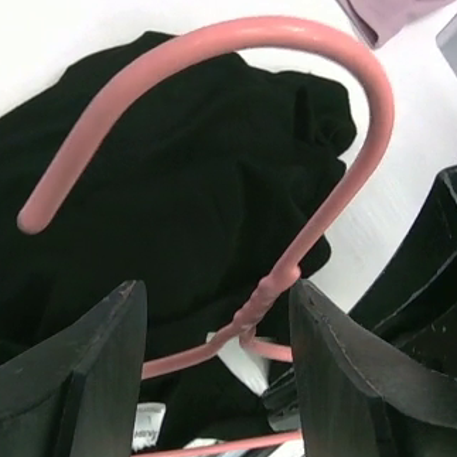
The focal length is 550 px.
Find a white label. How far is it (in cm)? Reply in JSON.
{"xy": [150, 413], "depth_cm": 26.3}
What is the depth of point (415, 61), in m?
0.470
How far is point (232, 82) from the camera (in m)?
0.360
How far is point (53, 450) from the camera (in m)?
0.071
